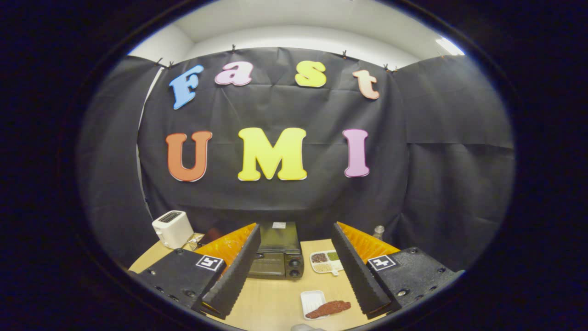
What is the distance between the camera and the toaster oven @ (276, 250)?
A. 0.22 m B. 0.37 m
B

What is the direct line distance between the spot at (370, 74) and the white divided dish @ (327, 262)?
A. 0.91 m B. 1.90 m C. 1.32 m
C

the white divided dish @ (327, 262) vs the spot at (338, 60), which is further away
A. the white divided dish @ (327, 262) B. the spot at (338, 60)
B

Please tell me the depth of the spot at (317, 134) as seen from the camera.
A. 2.20 m B. 3.75 m C. 0.76 m D. 1.29 m
C

I'm checking: the spot at (330, 114) further than 0.3 m from the camera?
A. Yes B. No
A

